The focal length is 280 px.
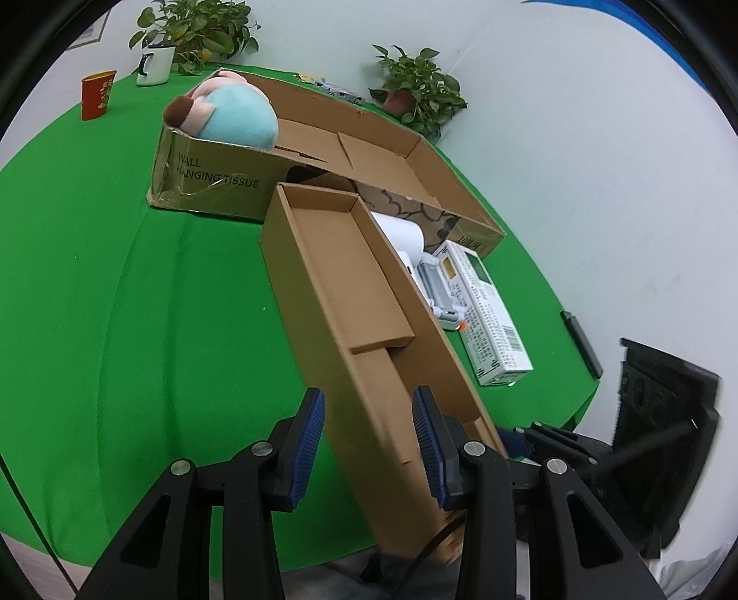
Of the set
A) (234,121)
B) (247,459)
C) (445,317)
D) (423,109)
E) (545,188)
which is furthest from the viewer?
(423,109)

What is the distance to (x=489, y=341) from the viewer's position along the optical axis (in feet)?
0.882

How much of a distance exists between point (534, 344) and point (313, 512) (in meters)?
0.422

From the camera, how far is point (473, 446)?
7.7 cm

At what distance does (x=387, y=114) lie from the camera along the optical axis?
40.51 inches

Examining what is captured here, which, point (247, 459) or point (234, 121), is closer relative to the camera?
point (247, 459)

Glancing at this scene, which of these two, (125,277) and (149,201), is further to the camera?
(149,201)

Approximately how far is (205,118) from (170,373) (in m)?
0.201

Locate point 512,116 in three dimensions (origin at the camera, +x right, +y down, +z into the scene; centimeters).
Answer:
(54.1, -74.8, 74.7)

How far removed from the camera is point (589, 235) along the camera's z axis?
59.1 cm

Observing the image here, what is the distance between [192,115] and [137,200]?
102 millimetres

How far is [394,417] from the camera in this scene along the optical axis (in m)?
0.176

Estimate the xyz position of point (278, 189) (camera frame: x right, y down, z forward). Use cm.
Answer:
(-6.9, -10.1, 19.9)

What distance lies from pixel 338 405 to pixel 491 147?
109.8cm

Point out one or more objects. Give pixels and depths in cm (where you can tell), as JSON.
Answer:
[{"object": "red cup", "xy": [97, 95]}, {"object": "black remote", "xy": [581, 337], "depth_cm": 54.9}, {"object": "large open cardboard tray", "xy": [332, 157], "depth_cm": 41.3}, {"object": "long narrow cardboard box", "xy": [351, 296], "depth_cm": 20.1}]

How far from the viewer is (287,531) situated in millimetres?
124

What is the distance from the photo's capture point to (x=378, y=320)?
20.0cm

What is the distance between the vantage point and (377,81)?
3.316 ft
